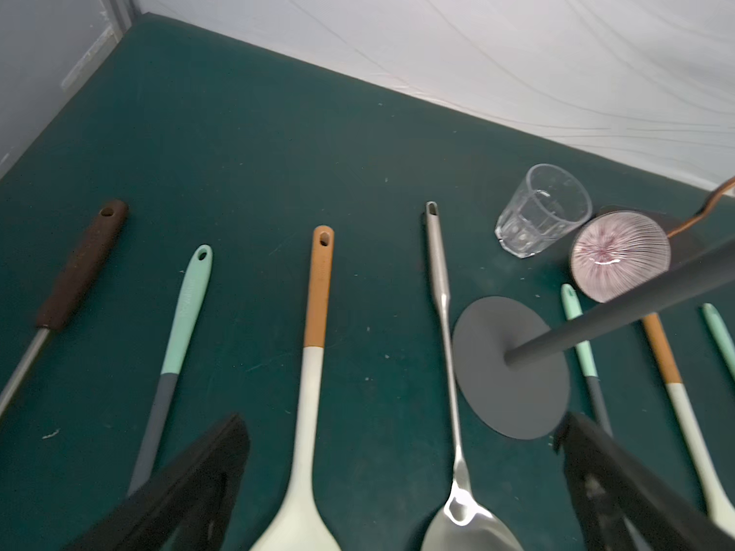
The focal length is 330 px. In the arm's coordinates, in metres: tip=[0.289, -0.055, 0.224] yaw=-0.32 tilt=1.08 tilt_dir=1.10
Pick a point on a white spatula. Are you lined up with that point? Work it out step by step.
White spatula: pixel (297, 531)
Where the gripper would land if lowered straight down: (330, 464)
Gap right in the image ≈ -0.019 m
Gap up in the image ≈ -0.038 m
Image right, in the arm's axes = (cos(yaw), sin(yaw)) = (cos(-0.32), sin(-0.32)) = (0.949, -0.315)
Image up, in the arm's axes = (-sin(yaw), cos(yaw)) = (0.315, 0.949)
Move = gap right * image right + gap up * image up = -0.019 * (0.949, -0.315) + (-0.038) * (0.315, 0.949) = (-0.030, -0.030) m
Target = tip + move = (0.289, -0.055) + (-0.030, -0.030) = (0.259, -0.085) m
Distance to move = sqrt((-0.030)^2 + (-0.030)^2) = 0.042 m
Lined up (within 0.02 m)? 0.042 >= 0.02, so no
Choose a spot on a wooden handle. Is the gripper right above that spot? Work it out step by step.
Wooden handle: pixel (323, 238)
Where the gripper would land if lowered straight down: (330, 464)
Gap right in the image ≈ -0.034 m
Gap up in the image ≈ 0.194 m
Image right, in the arm's axes = (cos(yaw), sin(yaw)) = (cos(-0.32), sin(-0.32)) = (0.949, -0.315)
Image up, in the arm's axes = (-sin(yaw), cos(yaw)) = (0.315, 0.949)
Move = gap right * image right + gap up * image up = -0.034 * (0.949, -0.315) + 0.194 * (0.315, 0.949) = (0.029, 0.195) m
Target = tip + move = (0.289, -0.055) + (0.029, 0.195) = (0.318, 0.140) m
Distance to move = sqrt(0.029^2 + 0.195^2) = 0.197 m
Lined up (within 0.02 m)? 0.197 >= 0.02, so no
